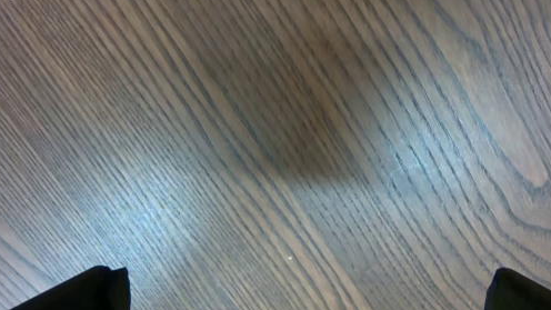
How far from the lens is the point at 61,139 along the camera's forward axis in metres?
0.214

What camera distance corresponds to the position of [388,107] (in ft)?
0.627

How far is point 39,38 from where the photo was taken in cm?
20.1

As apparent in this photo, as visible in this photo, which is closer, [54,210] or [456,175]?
[456,175]

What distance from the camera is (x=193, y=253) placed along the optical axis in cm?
22.3

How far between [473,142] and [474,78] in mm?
34

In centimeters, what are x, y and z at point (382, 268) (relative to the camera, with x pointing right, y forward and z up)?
(6.5, 21.3, -6.8)

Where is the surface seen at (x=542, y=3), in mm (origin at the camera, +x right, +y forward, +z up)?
(133, 172, 75)

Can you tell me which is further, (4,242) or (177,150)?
(4,242)

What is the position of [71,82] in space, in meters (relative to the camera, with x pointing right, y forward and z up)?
(-0.113, 0.205, 0.040)

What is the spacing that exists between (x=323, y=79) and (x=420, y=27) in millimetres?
55

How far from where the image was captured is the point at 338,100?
0.193 m

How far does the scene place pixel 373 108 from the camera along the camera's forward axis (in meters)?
0.192

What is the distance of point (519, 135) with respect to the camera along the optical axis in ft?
0.614

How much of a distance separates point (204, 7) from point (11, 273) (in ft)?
0.692

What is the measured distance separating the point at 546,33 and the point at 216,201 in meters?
0.197

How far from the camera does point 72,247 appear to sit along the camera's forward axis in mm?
230

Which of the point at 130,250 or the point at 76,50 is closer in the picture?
the point at 76,50

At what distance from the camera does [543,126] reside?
0.606 ft

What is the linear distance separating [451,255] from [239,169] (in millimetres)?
135

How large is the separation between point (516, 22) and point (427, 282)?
15.2cm
